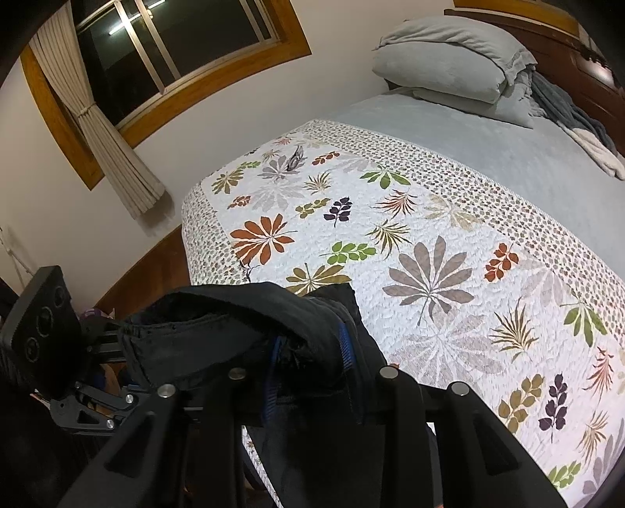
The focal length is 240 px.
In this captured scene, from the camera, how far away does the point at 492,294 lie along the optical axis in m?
0.32

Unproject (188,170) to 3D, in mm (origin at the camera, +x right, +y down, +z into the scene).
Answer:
(-773, -592, 1282)

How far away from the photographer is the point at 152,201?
44.65 inches

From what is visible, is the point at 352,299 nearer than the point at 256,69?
Yes

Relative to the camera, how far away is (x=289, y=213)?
23.59 inches

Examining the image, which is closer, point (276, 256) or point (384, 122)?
point (276, 256)

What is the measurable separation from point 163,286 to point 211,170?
0.85 m

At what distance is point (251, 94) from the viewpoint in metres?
1.19

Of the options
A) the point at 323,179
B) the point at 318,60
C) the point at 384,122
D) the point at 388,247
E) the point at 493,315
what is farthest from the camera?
the point at 318,60

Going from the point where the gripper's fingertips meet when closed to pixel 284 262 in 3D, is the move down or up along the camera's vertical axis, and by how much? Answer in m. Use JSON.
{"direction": "up", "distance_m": 0.040}

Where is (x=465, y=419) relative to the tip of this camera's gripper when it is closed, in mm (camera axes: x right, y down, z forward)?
(45, 10, -80)

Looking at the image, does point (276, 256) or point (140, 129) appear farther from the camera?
point (140, 129)

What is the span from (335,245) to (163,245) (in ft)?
4.88

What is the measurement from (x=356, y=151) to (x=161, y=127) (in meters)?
1.17

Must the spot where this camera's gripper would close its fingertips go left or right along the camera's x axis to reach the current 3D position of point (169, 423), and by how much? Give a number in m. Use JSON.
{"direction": "left", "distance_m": 0.043}

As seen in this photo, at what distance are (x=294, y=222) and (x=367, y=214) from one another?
175 millimetres

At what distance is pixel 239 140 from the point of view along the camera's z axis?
1.34m

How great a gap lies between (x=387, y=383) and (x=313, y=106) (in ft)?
5.86

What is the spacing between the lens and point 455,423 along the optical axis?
0.05m

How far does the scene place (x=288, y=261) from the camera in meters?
0.50

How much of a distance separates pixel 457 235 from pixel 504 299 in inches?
6.80

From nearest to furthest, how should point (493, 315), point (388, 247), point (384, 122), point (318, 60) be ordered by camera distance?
point (493, 315) < point (388, 247) < point (384, 122) < point (318, 60)

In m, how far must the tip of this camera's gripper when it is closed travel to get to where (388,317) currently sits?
0.28

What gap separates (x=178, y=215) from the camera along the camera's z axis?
142.3cm

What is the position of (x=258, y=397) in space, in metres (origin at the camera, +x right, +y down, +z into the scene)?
(-0.018, 0.045, 0.070)

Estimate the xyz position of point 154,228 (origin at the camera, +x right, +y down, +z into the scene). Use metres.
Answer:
(-1.080, -0.245, 1.371)

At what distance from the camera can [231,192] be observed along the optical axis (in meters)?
0.75
